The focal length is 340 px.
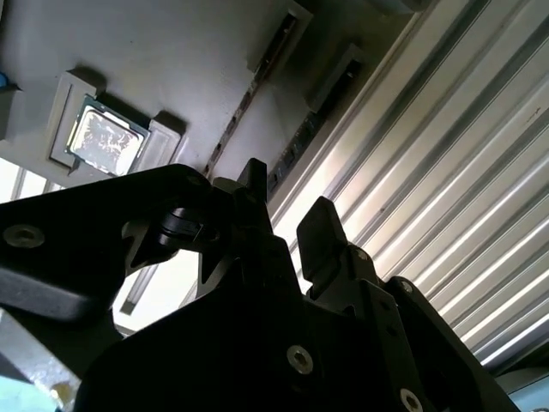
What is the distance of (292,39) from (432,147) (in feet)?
0.364

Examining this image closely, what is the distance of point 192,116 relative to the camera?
189mm

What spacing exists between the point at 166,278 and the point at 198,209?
0.568 feet

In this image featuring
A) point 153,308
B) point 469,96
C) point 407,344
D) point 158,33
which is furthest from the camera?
point 153,308

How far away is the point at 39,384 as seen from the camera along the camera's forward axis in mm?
61

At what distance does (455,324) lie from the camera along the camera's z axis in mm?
282

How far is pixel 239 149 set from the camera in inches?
7.81

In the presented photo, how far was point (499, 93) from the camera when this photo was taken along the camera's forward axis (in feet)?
0.631

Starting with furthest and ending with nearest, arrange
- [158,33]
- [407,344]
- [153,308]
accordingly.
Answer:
[153,308] > [158,33] > [407,344]

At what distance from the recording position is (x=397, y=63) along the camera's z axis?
0.185 metres

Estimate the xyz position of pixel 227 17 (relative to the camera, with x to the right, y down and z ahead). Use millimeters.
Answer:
(-23, -92, 166)

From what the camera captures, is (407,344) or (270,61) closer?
(407,344)

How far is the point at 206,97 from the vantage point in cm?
18.4

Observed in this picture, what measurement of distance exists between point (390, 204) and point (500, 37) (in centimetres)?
11.0

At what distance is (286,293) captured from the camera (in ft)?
0.252

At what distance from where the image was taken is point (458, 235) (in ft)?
0.786

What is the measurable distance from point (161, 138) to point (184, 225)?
0.102 meters

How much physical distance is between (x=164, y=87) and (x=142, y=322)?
0.192 meters

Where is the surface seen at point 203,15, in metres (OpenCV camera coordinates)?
(-0.034, -0.093, 0.165)

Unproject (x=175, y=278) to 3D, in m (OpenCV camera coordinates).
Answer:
(-0.074, 0.055, 0.256)

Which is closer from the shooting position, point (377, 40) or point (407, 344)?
point (407, 344)

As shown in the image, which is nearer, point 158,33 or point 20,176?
point 158,33

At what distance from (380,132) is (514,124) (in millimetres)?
80
